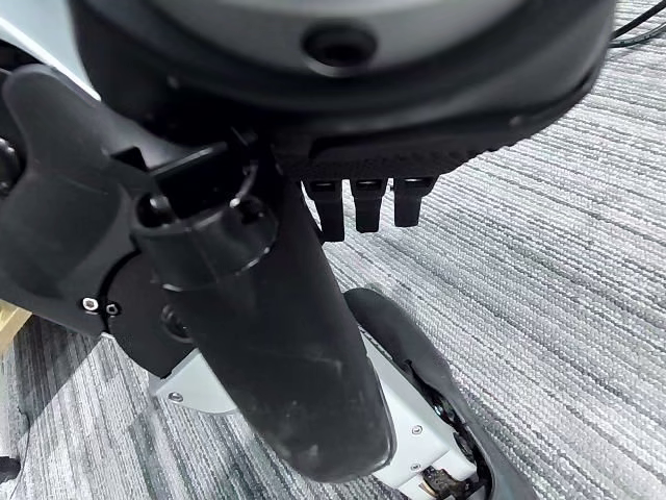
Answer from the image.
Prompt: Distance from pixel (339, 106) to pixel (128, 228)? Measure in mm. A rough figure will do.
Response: 64 millimeters

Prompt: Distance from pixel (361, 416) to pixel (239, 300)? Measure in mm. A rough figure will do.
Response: 53 millimeters

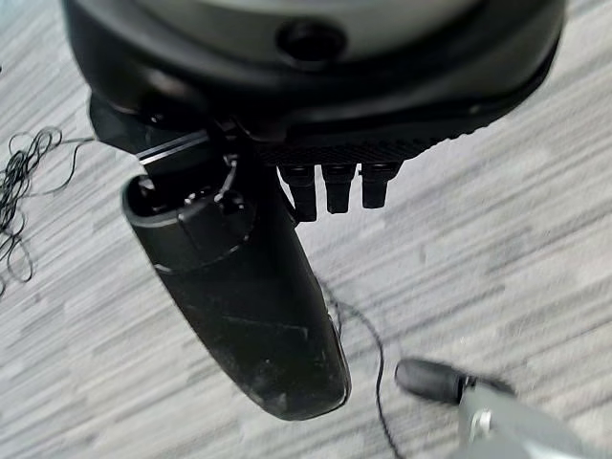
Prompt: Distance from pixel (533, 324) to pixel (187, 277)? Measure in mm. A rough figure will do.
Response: 679 millimeters

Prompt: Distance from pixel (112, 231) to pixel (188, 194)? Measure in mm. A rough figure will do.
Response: 1165 millimeters

